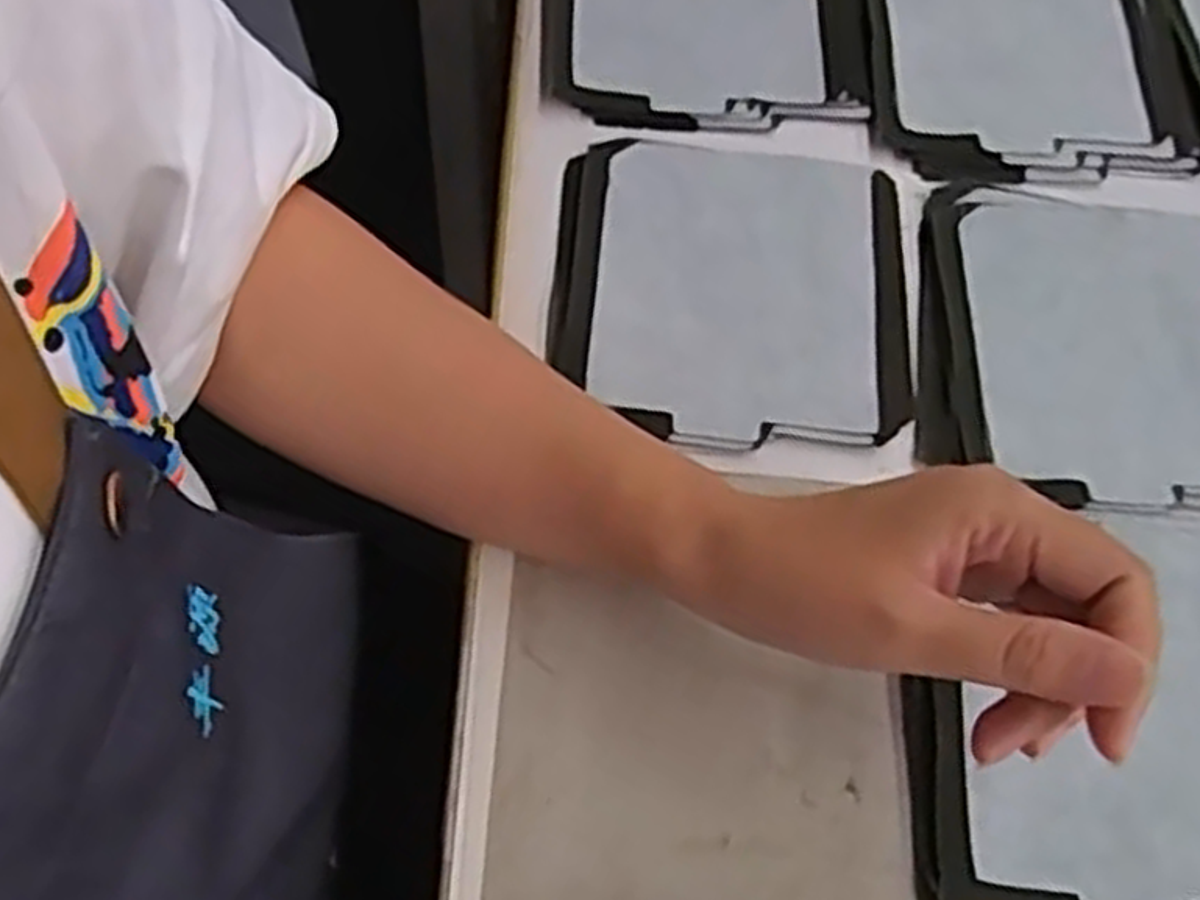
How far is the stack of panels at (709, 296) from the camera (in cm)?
44.8
